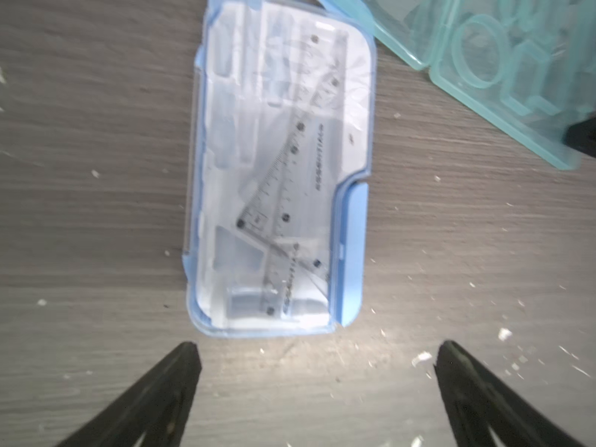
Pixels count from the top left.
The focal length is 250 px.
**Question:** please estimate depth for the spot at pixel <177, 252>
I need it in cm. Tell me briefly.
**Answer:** Seen from the camera, the spot at pixel <177, 252> lies at a depth of 15.6 centimetres.

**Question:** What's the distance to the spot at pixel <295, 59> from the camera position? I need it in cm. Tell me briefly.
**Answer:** The range from the camera to the spot at pixel <295, 59> is 13.8 centimetres.

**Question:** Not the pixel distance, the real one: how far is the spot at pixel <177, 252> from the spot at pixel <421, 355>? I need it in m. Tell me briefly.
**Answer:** From the spot at pixel <177, 252> to the spot at pixel <421, 355> it is 0.184 metres.

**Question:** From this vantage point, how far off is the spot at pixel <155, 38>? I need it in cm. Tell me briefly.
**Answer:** Seen from the camera, the spot at pixel <155, 38> lies at a depth of 15.1 centimetres.

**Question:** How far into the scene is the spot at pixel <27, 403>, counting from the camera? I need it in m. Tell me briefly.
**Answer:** From the viewpoint of this photo, the spot at pixel <27, 403> is 0.145 metres away.

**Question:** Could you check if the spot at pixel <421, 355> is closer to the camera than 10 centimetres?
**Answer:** no

